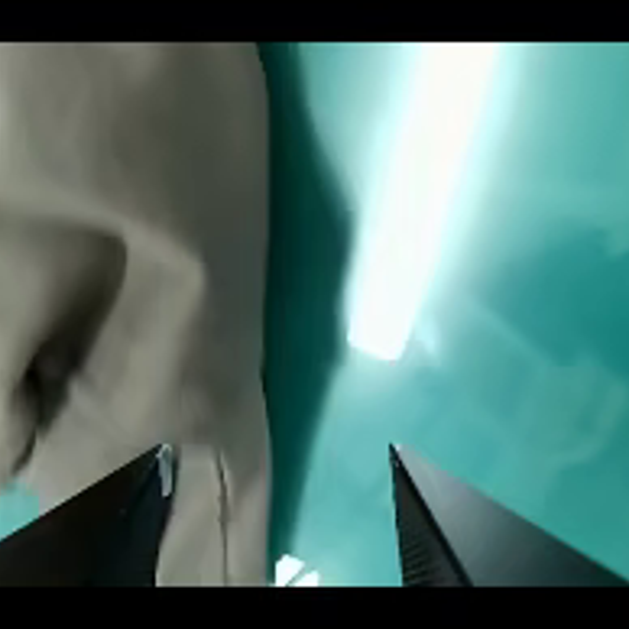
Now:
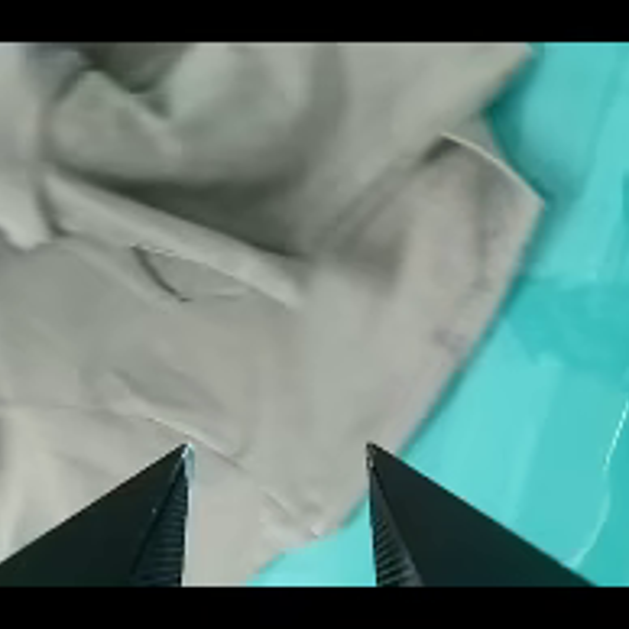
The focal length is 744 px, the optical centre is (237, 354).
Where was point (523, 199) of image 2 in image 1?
out of view
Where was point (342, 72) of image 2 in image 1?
out of view
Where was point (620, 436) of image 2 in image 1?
out of view
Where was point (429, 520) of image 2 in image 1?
on the gripper
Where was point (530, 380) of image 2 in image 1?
out of view
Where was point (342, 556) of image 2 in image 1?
out of view
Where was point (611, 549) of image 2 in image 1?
out of view
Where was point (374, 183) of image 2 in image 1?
out of view
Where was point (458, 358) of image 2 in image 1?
out of view
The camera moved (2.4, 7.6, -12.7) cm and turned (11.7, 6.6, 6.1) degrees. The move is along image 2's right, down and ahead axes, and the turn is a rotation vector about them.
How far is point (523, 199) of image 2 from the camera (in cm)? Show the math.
Match in image 1: out of view, so can't triangulate
Depth ~ 28.7 cm
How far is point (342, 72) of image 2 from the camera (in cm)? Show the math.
Match in image 1: out of view, so can't triangulate
Depth ~ 28.6 cm
